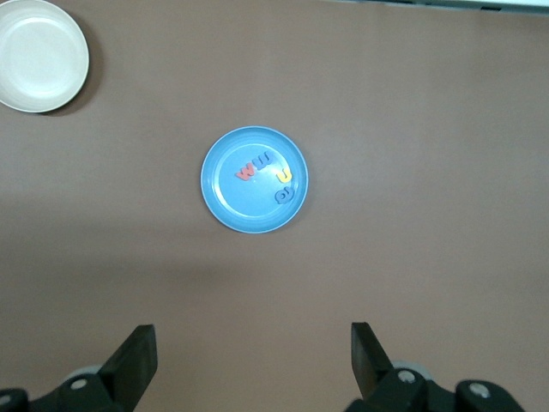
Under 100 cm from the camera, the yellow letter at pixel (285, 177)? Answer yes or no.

yes

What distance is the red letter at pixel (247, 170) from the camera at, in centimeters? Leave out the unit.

62.7

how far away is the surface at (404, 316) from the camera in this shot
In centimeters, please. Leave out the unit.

66.1

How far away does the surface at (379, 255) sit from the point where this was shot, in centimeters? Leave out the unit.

65.2

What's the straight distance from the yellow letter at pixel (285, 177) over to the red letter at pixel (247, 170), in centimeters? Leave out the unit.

7.2

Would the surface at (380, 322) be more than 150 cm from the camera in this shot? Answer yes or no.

no

